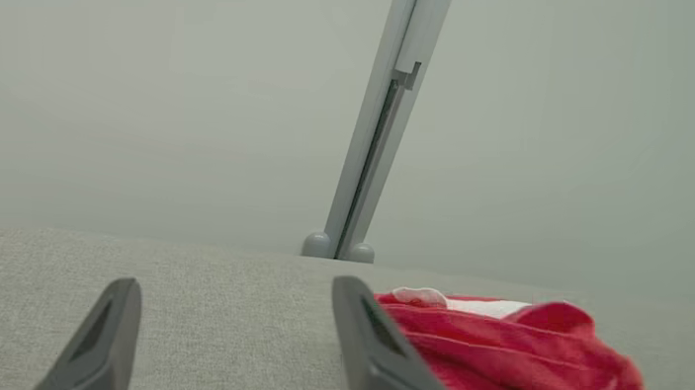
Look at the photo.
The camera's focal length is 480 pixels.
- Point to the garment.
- [505, 355]
